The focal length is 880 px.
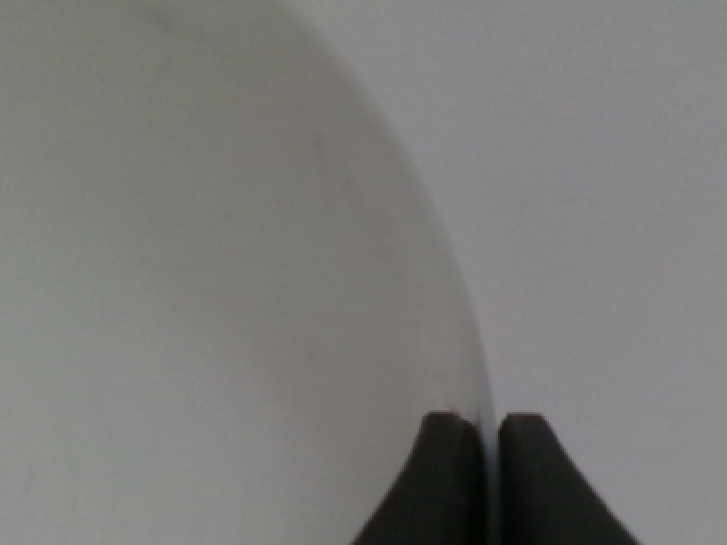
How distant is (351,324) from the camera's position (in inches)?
5.82

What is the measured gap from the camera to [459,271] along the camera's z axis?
159 millimetres

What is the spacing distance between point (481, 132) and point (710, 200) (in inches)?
1.68

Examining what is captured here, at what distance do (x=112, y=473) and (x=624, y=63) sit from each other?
0.373 ft

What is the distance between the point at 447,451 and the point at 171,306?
0.217ft

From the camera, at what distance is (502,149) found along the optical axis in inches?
6.23

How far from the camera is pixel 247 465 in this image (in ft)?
0.498

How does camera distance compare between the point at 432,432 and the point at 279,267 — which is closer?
the point at 432,432

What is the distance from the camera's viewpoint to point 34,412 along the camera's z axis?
15.6 centimetres

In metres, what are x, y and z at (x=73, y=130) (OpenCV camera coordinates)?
(-0.048, -0.024, 0.153)

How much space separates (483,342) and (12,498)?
84 millimetres

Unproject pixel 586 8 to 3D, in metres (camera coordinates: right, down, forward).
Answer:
(0.040, -0.048, 0.156)

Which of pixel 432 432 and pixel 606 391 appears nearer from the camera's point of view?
pixel 432 432

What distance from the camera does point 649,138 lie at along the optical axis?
15.5 centimetres

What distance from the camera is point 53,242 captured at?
15.5cm

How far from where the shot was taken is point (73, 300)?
155 mm

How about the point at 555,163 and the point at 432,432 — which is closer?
the point at 432,432

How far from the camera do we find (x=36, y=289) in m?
0.156

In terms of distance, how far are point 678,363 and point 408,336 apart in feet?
0.161

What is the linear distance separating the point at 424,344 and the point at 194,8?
0.068 metres

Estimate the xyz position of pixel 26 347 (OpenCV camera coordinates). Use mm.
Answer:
(-57, 13, 156)
